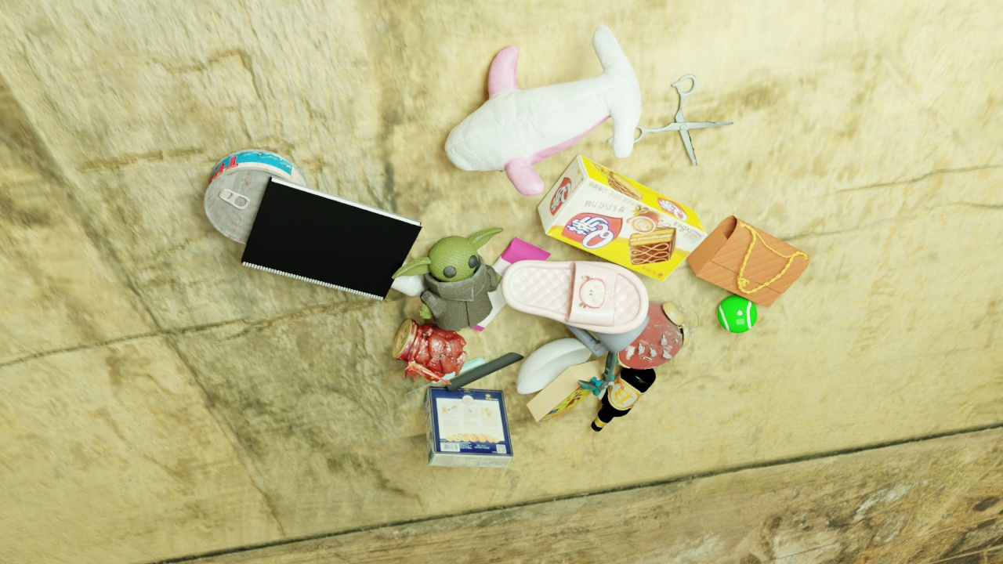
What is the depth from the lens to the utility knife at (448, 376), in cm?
128.3
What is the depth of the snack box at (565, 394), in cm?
129.7
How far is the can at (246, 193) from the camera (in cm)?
95.5
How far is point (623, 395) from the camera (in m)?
1.331
